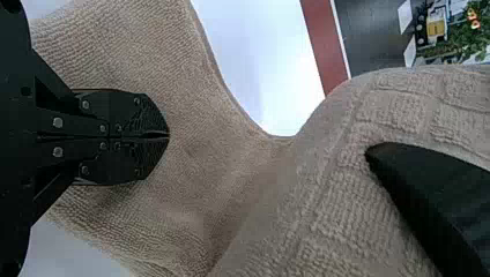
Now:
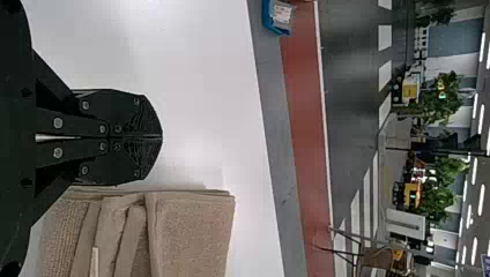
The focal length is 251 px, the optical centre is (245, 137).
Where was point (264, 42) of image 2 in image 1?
out of view
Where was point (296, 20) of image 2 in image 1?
out of view
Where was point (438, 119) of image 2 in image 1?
[474, 53]
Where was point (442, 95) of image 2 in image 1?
[475, 24]
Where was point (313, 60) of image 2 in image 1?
[326, 5]
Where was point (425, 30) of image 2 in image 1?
out of view
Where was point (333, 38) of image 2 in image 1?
out of view
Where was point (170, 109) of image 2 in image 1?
out of view
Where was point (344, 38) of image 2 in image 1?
out of view
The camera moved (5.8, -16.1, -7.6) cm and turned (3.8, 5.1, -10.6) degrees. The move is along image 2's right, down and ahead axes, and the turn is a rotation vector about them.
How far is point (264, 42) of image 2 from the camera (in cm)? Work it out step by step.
Match in image 1: out of view, so can't triangulate
Depth by eye ≈ 191.9 cm
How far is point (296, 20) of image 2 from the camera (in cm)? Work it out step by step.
Match in image 1: out of view, so can't triangulate
Depth by eye ≈ 234.3 cm
